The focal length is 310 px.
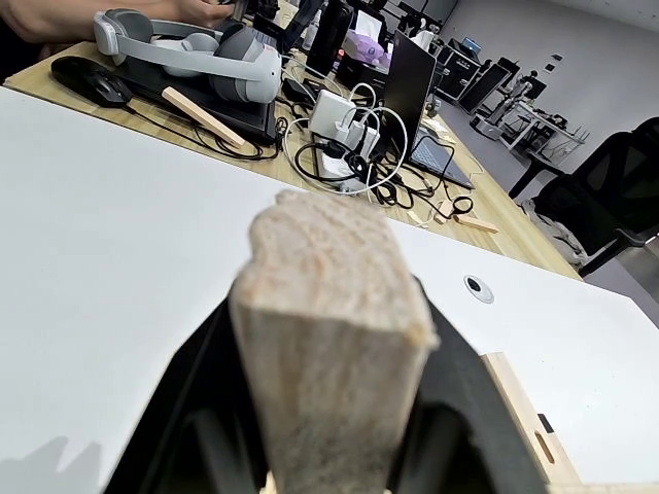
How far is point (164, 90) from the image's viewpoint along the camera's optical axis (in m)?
0.48

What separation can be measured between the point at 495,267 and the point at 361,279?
0.62m

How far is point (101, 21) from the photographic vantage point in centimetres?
45.2

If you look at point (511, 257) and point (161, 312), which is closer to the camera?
point (161, 312)

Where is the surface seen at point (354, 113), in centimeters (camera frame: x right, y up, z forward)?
(5.0, 26.6, 58.6)

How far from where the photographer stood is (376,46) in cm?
106.0

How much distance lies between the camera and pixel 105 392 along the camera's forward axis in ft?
0.70

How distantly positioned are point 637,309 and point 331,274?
1060mm

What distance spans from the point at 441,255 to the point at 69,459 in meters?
0.51

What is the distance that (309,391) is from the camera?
6.0 centimetres

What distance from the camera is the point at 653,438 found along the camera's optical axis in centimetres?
44.1

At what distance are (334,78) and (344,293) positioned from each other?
120.2 cm

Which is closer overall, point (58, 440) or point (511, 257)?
point (58, 440)

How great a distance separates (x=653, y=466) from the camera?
1.310 feet

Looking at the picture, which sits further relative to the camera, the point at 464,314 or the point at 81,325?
the point at 464,314

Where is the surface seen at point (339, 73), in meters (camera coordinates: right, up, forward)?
(0.040, 0.659, 1.131)

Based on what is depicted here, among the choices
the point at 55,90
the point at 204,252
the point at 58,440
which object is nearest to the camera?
the point at 58,440

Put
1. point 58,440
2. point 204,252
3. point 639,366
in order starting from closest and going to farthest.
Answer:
point 58,440 < point 204,252 < point 639,366

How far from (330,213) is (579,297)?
80.2 cm

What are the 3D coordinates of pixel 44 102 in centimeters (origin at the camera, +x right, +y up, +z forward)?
(-34.7, 18.7, 37.6)

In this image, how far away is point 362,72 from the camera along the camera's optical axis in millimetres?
1069

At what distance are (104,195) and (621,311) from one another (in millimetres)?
1015

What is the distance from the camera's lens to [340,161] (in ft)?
1.90
